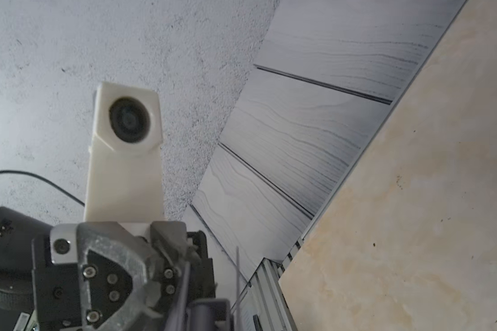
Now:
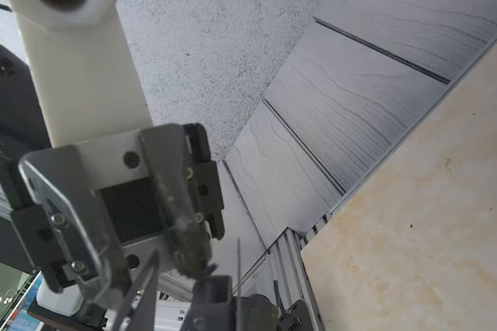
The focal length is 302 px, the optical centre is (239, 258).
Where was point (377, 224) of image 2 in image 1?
[344, 245]
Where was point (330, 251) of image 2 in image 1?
[305, 278]
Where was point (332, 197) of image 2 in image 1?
[301, 223]
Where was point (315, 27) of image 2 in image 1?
[257, 72]
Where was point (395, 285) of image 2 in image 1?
[368, 306]
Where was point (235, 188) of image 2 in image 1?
[207, 229]
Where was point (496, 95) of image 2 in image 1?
[431, 112]
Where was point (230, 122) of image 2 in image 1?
[191, 168]
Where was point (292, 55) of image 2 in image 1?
[241, 99]
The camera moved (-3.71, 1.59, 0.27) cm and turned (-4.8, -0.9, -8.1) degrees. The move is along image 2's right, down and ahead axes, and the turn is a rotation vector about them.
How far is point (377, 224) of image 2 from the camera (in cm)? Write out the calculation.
In image 1: (344, 245)
Lens distortion: small
Corrected for the turn = (344, 245) rotated by (4.8, 0.9, 8.1) degrees = (352, 235)
Disparity in x = 352 - 377 = -25 px
Pixels from centre = 352 - 239 = 113 px
Depth = (focal length * move right - pixels from centre * move ahead) / disparity = (302 * (-3.71) - 113 * 0.27) / (-25) = (-1120.42 - 30.51) / (-25) = -1150.93 / (-25) = 46.0 cm
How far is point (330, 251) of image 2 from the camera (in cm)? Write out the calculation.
In image 1: (305, 278)
Lens distortion: small
Corrected for the turn = (305, 278) rotated by (4.8, 0.9, 8.1) degrees = (308, 262)
Disparity in x = 308 - 330 = -22 px
Pixels from centre = 308 - 239 = 69 px
Depth = (focal length * move right - pixels from centre * move ahead) / disparity = (302 * (-3.71) - 69 * 0.27) / (-22) = (-1120.42 - 18.63) / (-22) = -1139.05 / (-22) = 51.8 cm
